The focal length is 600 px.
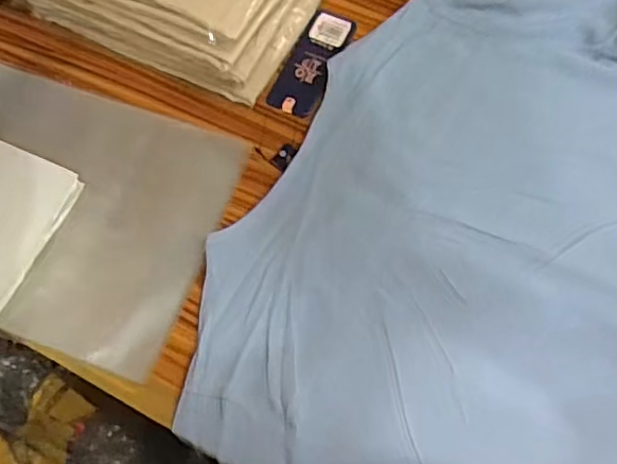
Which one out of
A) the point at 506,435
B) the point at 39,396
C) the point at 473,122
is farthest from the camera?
the point at 473,122

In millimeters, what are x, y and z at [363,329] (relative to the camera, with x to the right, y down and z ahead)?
(45, 80, 489)

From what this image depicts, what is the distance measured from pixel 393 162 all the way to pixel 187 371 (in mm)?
255

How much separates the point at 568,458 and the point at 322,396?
7.38 inches

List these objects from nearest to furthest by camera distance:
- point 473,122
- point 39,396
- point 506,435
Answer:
point 506,435 → point 39,396 → point 473,122

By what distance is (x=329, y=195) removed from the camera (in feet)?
1.741

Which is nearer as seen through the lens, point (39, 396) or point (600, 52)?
point (39, 396)

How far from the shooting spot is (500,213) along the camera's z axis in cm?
51.7

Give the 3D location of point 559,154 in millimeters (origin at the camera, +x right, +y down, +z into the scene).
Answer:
(221, -68, 528)

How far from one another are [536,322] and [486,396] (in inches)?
2.95

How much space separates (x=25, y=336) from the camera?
0.492 m

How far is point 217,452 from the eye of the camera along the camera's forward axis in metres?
0.454

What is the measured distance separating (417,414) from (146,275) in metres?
0.252

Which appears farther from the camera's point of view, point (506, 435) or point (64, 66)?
point (64, 66)

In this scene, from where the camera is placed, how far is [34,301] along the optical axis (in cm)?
50.6

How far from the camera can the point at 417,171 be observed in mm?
544

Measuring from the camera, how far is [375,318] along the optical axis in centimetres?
49.1

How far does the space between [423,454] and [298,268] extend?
17.6 cm

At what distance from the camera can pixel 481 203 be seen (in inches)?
20.65

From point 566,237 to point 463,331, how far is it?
0.402 ft

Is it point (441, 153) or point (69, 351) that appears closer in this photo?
point (69, 351)

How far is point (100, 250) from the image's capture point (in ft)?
1.722

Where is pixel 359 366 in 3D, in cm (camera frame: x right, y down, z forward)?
(4.1, 10.7, 47.8)
